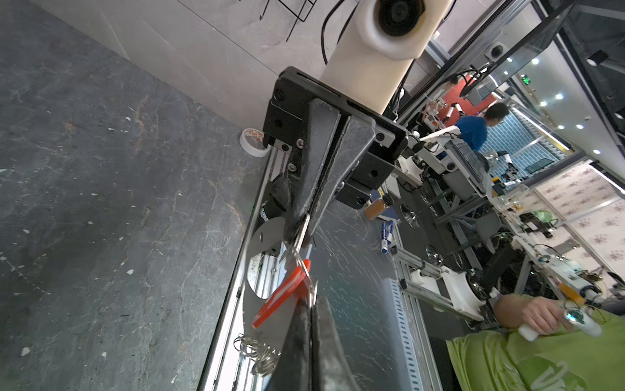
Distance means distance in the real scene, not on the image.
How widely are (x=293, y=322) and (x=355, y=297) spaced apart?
1.805 feet

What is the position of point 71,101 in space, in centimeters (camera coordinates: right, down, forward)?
(-48.1, -15.6, 43.3)

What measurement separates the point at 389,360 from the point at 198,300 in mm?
451

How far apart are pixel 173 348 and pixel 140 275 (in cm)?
11.5

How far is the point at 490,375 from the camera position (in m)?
0.664

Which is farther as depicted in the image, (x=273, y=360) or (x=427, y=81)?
(x=427, y=81)

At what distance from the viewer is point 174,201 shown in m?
0.439

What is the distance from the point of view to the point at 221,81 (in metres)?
0.666

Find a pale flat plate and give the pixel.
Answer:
(267, 237)

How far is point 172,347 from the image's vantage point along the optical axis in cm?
31.7

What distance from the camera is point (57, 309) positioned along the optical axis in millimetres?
276

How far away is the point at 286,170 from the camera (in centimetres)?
16.1

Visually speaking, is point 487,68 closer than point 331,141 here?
No

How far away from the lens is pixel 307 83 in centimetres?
14.3

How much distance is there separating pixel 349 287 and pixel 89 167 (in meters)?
0.597

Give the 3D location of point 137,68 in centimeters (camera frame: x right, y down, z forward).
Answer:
(-46.8, -29.1, 58.2)

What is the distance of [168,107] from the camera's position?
56.8 cm
